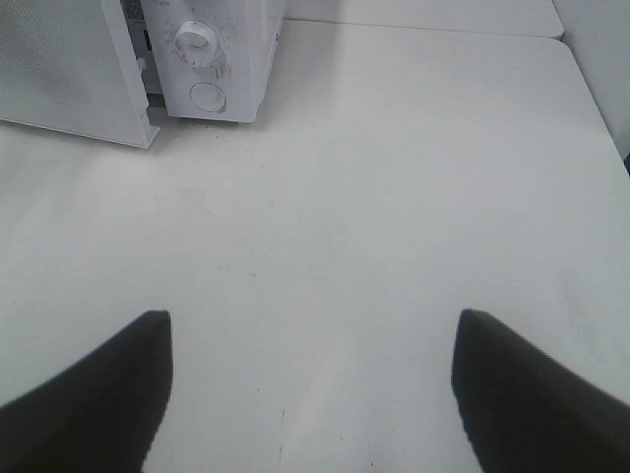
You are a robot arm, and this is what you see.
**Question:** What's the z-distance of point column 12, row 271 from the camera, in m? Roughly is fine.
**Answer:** ~0.42m

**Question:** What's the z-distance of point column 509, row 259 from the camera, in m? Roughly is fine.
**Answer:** ~0.44m

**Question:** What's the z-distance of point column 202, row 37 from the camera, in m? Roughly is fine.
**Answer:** ~0.43m

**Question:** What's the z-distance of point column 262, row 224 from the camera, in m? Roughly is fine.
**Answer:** ~0.45m

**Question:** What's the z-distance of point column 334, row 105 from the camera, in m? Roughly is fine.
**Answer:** ~0.57m

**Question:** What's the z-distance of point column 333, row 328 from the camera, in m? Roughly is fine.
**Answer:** ~0.39m

